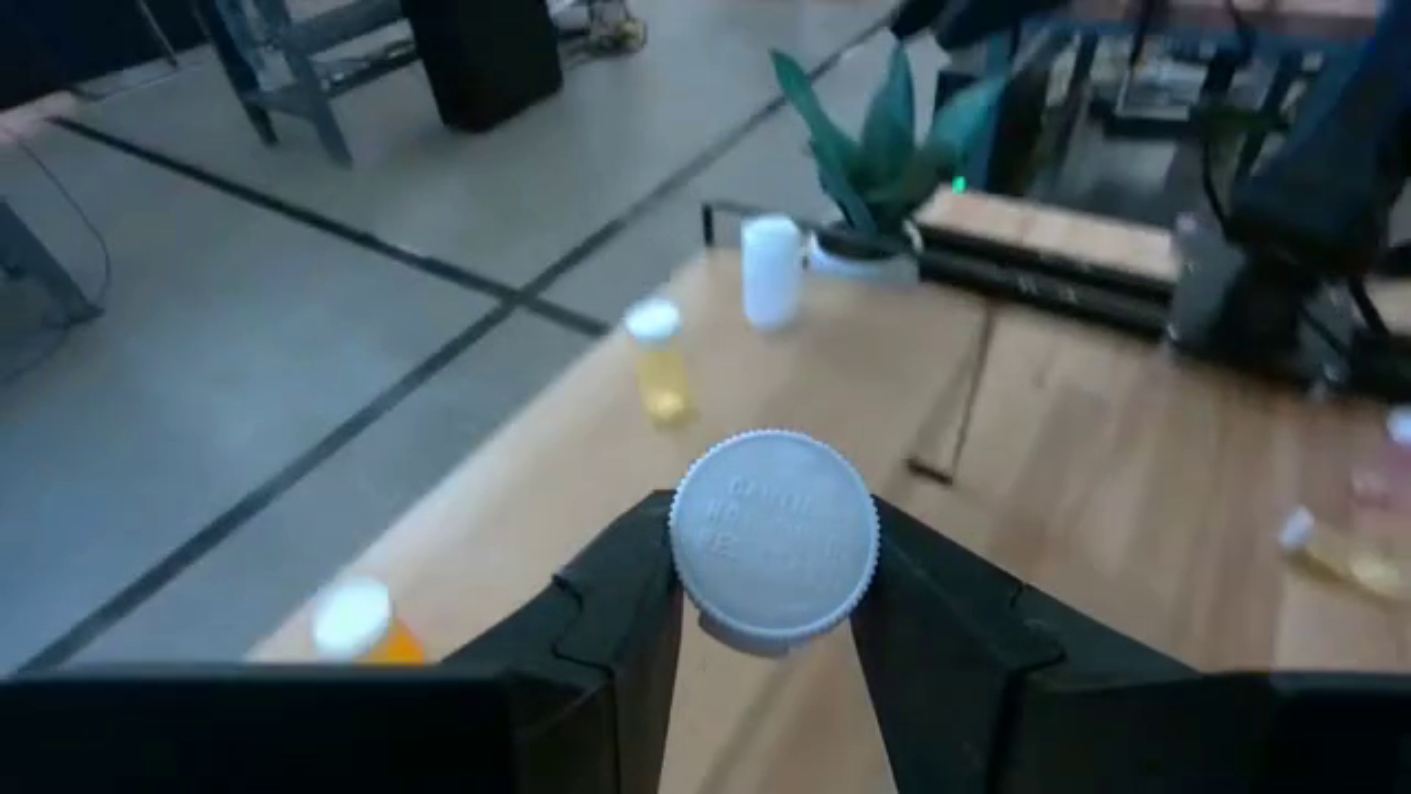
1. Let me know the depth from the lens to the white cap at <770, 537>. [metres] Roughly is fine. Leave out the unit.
0.09
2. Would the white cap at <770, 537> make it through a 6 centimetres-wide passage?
yes
